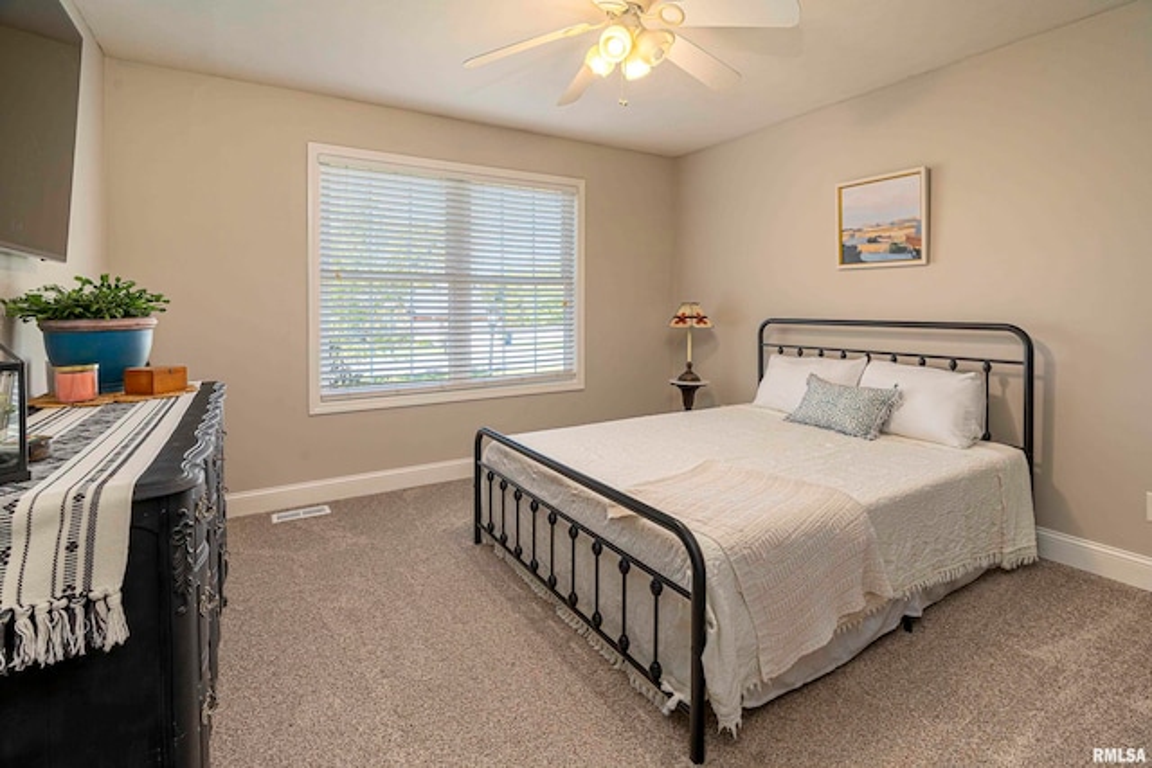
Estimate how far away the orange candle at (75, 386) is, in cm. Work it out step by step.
Edge pixels: (52, 384), (98, 384)
True size: about 13.0 cm
Apparent size = 98 - 52 = 46 px
Focal length: about 580 px
Distance = focal length * true size / apparent size = 580 * 13.0 / 46 = 163.9 cm
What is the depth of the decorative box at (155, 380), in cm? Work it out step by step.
Edge pixels: (122, 382), (187, 380)
True size: about 20.2 cm
Apparent size = sqrt((187 - 122)^2 + (382 - 380)^2) = 65 px
Distance = focal length * true size / apparent size = 580 * 20.2 / 65 = 180.2 cm
